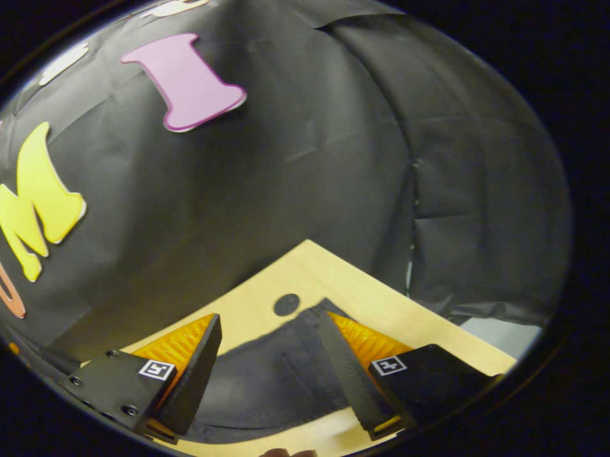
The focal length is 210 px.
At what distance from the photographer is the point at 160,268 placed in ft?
1.005

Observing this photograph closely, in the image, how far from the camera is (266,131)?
34.3cm

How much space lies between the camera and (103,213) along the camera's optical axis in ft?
0.692

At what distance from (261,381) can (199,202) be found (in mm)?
337

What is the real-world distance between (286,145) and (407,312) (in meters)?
0.386

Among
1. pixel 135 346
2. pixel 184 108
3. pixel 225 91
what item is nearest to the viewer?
pixel 184 108

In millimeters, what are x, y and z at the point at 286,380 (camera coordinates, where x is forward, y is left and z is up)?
(190, 11, -217)

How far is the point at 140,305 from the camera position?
301 millimetres

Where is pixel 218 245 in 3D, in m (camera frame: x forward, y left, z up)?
(0.370, 0.168, -0.037)

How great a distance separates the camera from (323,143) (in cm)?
41.1

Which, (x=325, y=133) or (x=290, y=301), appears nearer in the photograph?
(x=290, y=301)

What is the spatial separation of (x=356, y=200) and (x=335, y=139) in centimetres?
17.0

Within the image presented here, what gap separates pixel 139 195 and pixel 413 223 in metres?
0.756

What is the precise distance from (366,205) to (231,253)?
13.60 inches

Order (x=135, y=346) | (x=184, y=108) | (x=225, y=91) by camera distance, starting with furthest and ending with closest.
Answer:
(x=135, y=346) → (x=225, y=91) → (x=184, y=108)

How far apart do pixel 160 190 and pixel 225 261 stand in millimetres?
212

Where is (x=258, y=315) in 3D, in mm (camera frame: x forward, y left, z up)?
(336, 79, -181)

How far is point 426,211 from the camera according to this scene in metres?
0.597

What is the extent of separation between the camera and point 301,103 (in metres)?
0.354

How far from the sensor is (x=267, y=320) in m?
0.318

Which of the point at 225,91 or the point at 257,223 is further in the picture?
the point at 257,223

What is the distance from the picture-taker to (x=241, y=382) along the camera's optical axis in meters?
0.200
